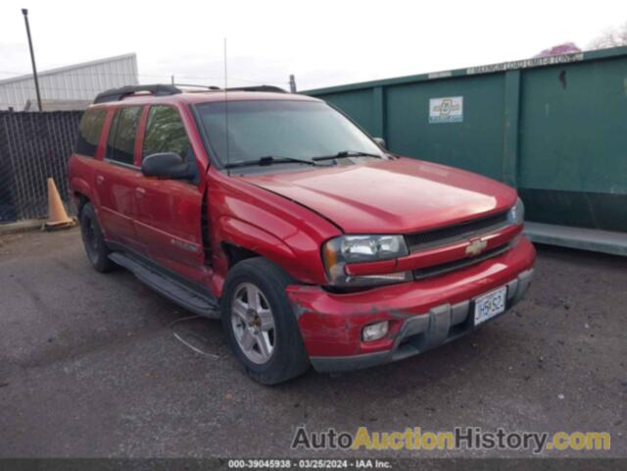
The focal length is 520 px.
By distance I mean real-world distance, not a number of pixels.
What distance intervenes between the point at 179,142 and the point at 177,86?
927 mm

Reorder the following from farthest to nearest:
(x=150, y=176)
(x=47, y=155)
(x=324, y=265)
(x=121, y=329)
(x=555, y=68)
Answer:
(x=47, y=155) → (x=555, y=68) → (x=121, y=329) → (x=150, y=176) → (x=324, y=265)

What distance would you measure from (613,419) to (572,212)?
3.15 meters

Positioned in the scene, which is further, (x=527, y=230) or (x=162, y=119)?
(x=527, y=230)

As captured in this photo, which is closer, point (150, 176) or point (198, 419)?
point (198, 419)

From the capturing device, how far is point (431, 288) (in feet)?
9.00

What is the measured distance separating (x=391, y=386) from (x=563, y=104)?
3.61 metres

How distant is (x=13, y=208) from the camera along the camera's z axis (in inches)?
352

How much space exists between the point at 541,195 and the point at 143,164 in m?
4.14

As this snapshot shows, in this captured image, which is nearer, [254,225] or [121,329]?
[254,225]

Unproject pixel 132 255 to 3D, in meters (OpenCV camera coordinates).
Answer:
(-1.70, 0.19, 4.87)

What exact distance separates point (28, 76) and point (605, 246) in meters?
34.4

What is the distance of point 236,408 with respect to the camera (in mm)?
2971

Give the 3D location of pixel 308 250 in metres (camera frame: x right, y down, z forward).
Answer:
(-0.03, 0.08, 2.65)

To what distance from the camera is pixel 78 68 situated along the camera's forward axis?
3170 centimetres

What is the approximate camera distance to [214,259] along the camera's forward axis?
3.49 meters

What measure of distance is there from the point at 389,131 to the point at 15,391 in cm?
513

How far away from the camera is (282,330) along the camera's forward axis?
2.81m

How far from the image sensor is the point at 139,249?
15.0 ft

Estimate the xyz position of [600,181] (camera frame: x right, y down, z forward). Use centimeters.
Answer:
(278, -53, 502)

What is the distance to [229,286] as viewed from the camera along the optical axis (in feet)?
10.5

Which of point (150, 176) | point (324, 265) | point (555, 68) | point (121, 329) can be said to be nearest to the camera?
point (324, 265)

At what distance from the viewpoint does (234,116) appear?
3812mm
